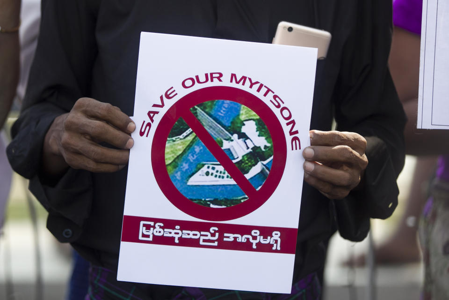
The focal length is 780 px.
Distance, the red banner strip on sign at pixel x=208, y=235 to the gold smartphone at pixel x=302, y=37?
0.274 meters
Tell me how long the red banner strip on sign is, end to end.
0.212 meters
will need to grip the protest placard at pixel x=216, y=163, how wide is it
0.209 meters
